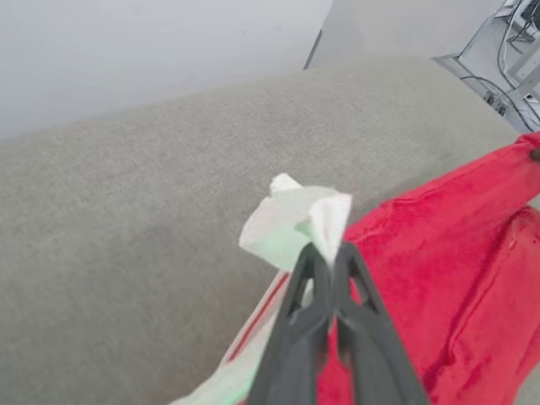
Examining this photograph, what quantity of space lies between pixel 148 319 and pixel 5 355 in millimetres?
72

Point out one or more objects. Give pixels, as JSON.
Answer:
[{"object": "sleeve", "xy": [300, 224]}]

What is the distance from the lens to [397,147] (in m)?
0.470

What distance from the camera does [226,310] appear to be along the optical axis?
27.4 cm

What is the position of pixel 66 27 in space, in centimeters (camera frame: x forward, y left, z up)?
(40.0, 19.1, 16.7)

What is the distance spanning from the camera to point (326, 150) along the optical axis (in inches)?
16.56

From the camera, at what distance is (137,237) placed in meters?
0.292

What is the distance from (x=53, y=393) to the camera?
222 mm

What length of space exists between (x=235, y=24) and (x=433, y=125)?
0.986ft

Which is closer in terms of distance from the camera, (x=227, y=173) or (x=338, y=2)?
(x=227, y=173)

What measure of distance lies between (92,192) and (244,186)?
4.50 inches

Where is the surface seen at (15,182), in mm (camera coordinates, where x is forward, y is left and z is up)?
(298, 174, 14)

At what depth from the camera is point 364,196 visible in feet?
1.269

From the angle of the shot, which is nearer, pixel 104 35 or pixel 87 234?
pixel 87 234

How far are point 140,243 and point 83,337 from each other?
0.070 m

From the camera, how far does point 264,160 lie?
1.246 feet

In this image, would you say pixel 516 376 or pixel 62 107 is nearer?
pixel 516 376

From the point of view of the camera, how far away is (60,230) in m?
0.282
